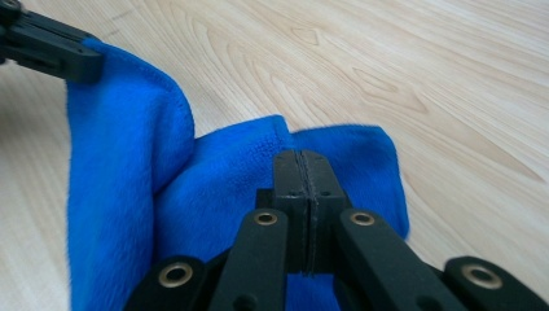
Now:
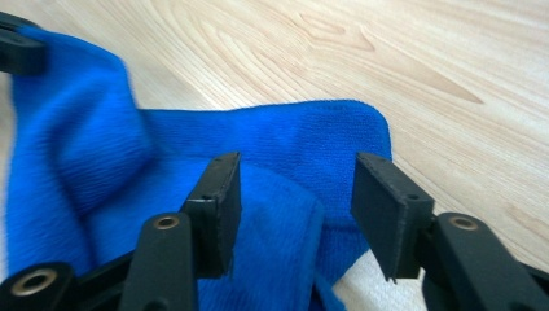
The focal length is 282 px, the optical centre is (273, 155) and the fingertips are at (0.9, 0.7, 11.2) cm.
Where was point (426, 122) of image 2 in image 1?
[482, 195]
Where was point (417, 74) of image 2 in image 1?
[472, 143]
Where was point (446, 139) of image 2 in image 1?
[503, 216]
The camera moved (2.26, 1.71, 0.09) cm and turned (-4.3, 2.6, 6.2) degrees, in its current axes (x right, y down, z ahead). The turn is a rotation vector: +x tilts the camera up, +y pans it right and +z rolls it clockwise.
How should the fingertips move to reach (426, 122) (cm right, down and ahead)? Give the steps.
In image 1: (482, 195)
Lens distortion: small
Without the rotation = (482, 195) rotated by (4.3, -2.6, -6.2) degrees = (464, 151)
Parallax in x = 464 - 426 = 38 px
Pixels from centre = 464 - 273 = 191 px
Depth = (focal length * move right - pixels from centre * move ahead) / parallax = (282 * 2.26 - 191 * 0.09) / 38 = (637.32 - 17.19) / 38 = 620.13 / 38 = 16.3 cm
Right of the camera = (x - centre x) * depth / focal length = (426 - 273) * 16.3 / 282 = 8.8 cm
Down from the camera = (y - centre y) * depth / focal length = (122 - 155) * 16.3 / 282 = -1.9 cm
Offset = (right, down, depth) - fingertips = (8.8, -1.9, 16.3) - (0.9, 0.7, 11.2) = (7.9, -2.6, 5.1) cm
Would the fingertips close on that exact spot? no
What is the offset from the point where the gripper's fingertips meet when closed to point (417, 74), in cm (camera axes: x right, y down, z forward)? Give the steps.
In image 1: (472, 143)
Lens distortion: small
Without the rotation = (472, 143) rotated by (4.3, -2.6, -6.2) degrees = (452, 102)
Parallax in x = 452 - 417 = 35 px
Pixels from centre = 452 - 273 = 179 px
Depth = (focal length * move right - pixels from centre * move ahead) / parallax = (282 * 2.26 - 179 * 0.09) / 35 = (637.32 - 16.11) / 35 = 621.21 / 35 = 17.7 cm
Right of the camera = (x - centre x) * depth / focal length = (417 - 273) * 17.7 / 282 = 9.0 cm
Down from the camera = (y - centre y) * depth / focal length = (74 - 155) * 17.7 / 282 = -5.1 cm
Offset = (right, down, depth) - fingertips = (9.0, -5.1, 17.7) - (0.9, 0.7, 11.2) = (8.1, -5.8, 6.5) cm
Would the fingertips close on that exact spot? no
